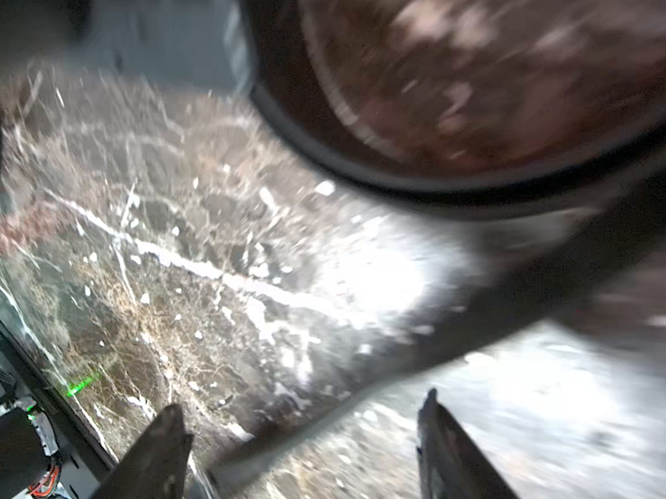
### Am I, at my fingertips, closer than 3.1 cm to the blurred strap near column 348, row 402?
no

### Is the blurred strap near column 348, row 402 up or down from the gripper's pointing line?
down

